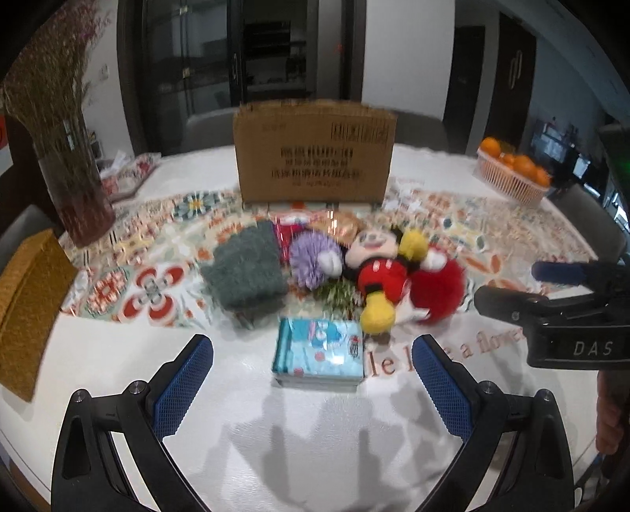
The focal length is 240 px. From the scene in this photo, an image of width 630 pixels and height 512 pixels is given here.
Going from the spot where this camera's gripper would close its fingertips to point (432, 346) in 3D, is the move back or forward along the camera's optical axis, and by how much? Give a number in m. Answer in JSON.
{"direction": "back", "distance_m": 0.035}

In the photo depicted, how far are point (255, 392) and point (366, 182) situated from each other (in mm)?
325

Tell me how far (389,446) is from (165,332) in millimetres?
241

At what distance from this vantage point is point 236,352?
21.0 centimetres

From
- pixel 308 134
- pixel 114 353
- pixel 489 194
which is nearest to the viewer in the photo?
pixel 114 353

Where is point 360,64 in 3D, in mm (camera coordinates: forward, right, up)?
(1024, 285, 1191)

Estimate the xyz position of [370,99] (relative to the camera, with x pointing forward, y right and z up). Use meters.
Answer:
(1.192, 0.358, 1.032)

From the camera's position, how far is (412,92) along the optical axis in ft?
3.732

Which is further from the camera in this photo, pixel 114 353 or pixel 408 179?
pixel 408 179

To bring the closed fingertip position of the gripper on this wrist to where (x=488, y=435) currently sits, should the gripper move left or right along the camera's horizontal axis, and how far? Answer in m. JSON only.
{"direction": "right", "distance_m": 0.052}

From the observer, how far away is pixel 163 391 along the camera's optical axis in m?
0.065

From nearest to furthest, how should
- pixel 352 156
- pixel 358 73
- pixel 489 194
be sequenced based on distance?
pixel 352 156
pixel 489 194
pixel 358 73

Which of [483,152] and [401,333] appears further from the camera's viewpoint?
[483,152]

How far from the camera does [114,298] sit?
0.244m

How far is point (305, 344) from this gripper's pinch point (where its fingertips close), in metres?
0.064

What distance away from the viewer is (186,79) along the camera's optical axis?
105.8cm

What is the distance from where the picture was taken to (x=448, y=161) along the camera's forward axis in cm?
61.8

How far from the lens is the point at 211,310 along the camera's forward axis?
24.2cm

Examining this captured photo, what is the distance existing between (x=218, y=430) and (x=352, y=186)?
1.189ft

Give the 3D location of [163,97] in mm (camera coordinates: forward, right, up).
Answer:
(1117, -1025, 1169)

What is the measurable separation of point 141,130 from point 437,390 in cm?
199.1

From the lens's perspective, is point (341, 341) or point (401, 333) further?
point (401, 333)

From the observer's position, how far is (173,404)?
0.226ft

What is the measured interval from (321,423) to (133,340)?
21.5cm

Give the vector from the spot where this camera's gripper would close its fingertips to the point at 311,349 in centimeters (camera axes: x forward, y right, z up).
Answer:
(5.6, 0.0, -3.0)

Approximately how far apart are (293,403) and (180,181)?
51.8cm

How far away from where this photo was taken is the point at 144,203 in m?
0.416
